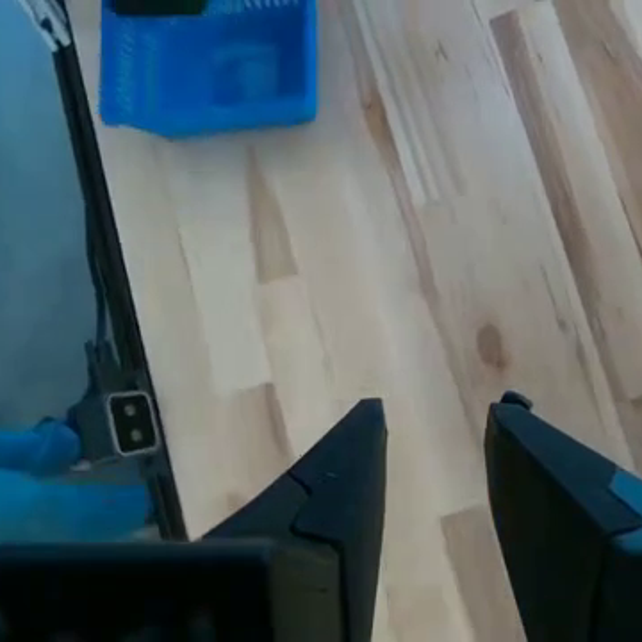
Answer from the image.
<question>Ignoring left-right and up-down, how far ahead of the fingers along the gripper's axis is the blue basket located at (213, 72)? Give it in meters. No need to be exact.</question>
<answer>0.38</answer>
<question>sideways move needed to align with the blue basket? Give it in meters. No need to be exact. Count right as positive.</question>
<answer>-0.14</answer>
